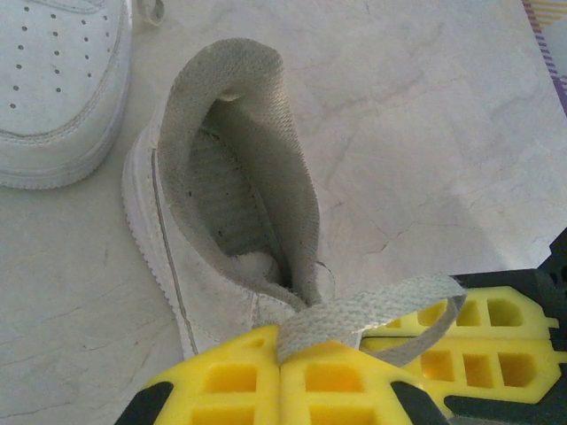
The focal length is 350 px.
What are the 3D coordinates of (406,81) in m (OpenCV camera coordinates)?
(0.130, -0.134, 0.352)

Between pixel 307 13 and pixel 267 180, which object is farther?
pixel 307 13

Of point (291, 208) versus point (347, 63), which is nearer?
point (291, 208)

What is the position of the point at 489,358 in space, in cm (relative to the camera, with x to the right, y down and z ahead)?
(7.0, 4.8, 11.4)

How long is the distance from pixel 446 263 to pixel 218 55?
0.284 m

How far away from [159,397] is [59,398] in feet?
0.488

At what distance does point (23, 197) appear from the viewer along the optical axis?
17.8cm

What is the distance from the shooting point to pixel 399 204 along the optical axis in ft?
1.010

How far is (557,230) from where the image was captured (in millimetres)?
432

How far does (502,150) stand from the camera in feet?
1.350

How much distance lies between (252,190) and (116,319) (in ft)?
0.337

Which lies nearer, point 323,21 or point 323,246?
point 323,246

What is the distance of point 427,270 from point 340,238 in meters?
0.096

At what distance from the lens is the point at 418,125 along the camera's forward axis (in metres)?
0.346

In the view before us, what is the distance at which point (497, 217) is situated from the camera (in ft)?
1.233

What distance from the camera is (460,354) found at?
0.387 feet

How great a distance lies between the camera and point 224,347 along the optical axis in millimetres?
78

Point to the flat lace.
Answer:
(372,306)
